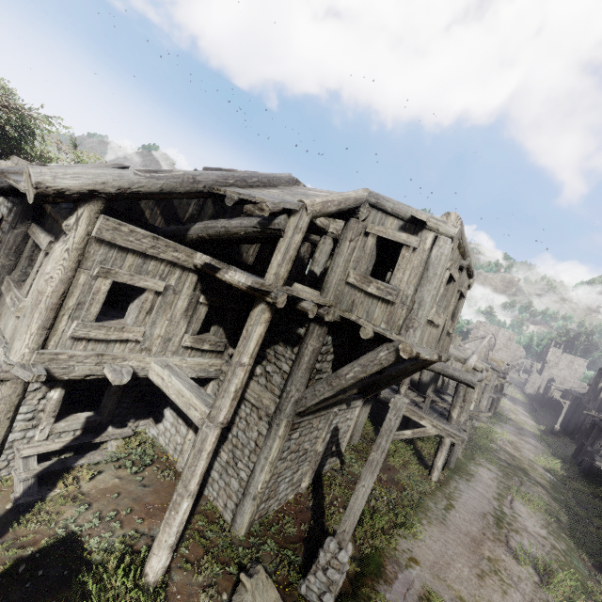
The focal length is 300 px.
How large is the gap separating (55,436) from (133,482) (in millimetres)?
2404

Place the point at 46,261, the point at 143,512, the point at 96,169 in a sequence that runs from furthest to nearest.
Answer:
the point at 143,512 > the point at 46,261 > the point at 96,169

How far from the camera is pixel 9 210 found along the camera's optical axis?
718 centimetres

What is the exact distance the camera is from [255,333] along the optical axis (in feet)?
19.1

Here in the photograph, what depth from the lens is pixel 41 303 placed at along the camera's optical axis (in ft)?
17.0

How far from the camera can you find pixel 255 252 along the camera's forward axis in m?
14.8

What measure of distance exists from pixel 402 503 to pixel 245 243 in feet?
35.0

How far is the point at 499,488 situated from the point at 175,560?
15109 millimetres

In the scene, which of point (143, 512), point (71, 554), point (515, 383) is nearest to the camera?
point (71, 554)

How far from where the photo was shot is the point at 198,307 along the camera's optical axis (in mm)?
7645

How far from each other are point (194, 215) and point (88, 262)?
21.6ft

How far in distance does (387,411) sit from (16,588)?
610 inches

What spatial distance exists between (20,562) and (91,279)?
569 centimetres

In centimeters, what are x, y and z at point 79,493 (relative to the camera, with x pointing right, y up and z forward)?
(-558, -485, 758)

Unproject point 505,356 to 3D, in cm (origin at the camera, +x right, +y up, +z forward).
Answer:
(3324, -909, 4891)

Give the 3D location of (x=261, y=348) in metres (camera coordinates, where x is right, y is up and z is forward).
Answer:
(-1.08, -1.32, 8.36)

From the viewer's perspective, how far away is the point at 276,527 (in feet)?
26.3

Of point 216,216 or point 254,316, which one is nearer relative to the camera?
point 254,316

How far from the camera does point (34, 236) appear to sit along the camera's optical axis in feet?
19.3

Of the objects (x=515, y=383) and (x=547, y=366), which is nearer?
(x=547, y=366)

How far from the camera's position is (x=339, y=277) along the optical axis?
749 cm

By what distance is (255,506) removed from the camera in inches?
299

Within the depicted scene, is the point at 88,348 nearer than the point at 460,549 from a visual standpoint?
Yes
